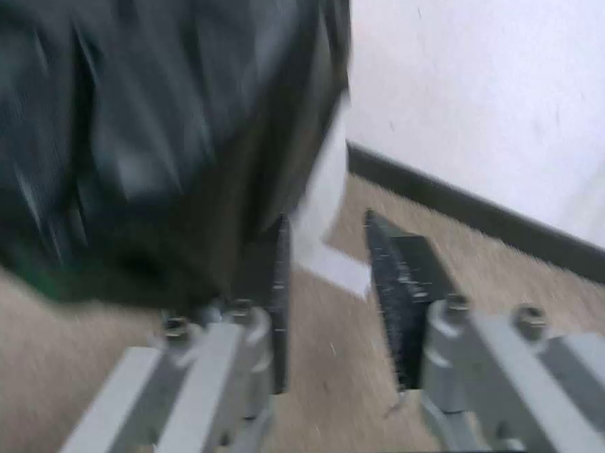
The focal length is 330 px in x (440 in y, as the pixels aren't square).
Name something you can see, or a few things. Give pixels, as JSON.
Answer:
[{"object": "trash bin", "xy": [321, 192]}]

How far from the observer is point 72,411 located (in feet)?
1.467

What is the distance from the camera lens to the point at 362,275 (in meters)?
0.556

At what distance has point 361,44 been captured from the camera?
1.795 feet

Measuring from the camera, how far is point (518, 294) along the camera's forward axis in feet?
1.775

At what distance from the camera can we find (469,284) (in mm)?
547

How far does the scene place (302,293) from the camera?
53.6 centimetres

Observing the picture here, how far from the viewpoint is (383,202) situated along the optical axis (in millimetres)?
626
